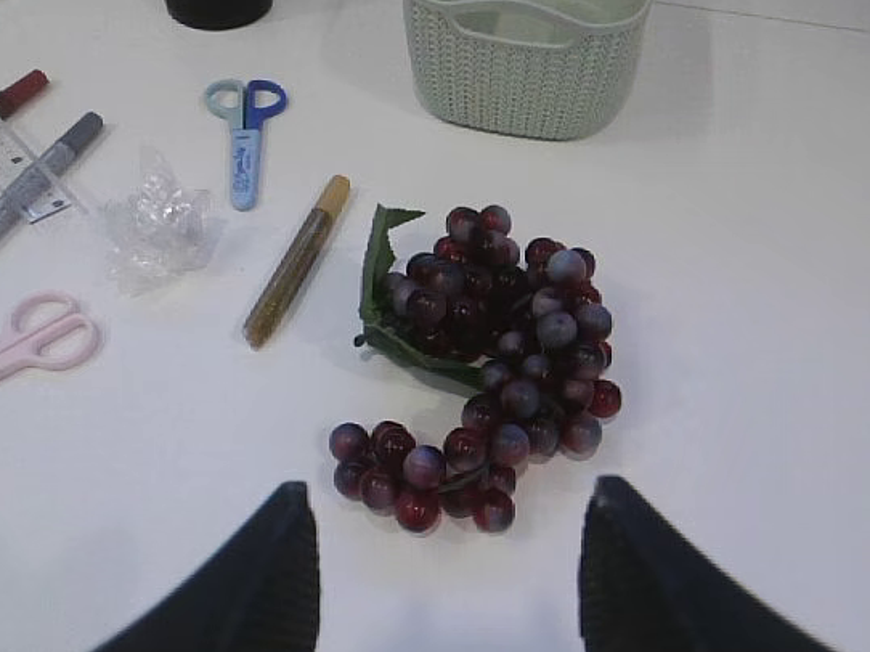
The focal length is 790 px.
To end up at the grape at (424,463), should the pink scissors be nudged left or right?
right
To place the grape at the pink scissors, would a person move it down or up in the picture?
up
